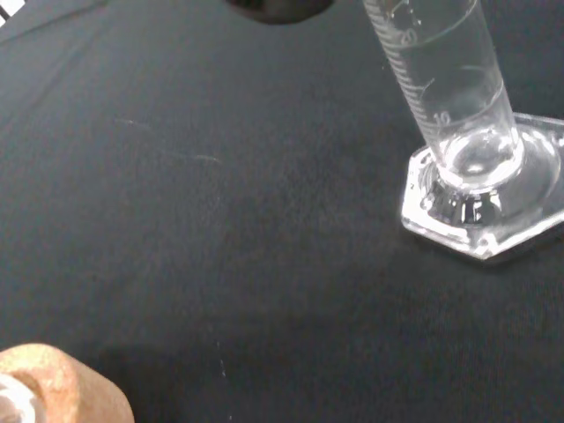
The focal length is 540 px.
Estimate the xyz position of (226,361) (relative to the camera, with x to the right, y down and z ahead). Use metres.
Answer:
(-0.021, 0.053, 0.192)

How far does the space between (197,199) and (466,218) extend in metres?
0.132

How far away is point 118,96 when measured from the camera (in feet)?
1.258

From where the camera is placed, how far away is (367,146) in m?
0.232

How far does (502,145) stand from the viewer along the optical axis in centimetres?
17.3

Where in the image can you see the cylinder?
(445,98)

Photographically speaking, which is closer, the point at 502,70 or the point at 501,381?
the point at 501,381

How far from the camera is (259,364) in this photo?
185mm

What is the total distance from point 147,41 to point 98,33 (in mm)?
98

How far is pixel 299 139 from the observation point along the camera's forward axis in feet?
0.842

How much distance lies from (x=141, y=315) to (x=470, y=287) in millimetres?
133

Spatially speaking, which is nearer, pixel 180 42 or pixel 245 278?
pixel 245 278

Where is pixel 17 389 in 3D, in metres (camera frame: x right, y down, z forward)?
(-0.085, 0.057, 0.174)

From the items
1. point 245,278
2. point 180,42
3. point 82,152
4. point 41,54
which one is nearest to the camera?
point 245,278

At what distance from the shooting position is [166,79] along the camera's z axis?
36.7 cm

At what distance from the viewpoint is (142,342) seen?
0.709 feet

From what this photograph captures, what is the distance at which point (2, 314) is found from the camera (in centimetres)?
27.3

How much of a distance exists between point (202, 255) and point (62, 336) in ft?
0.239
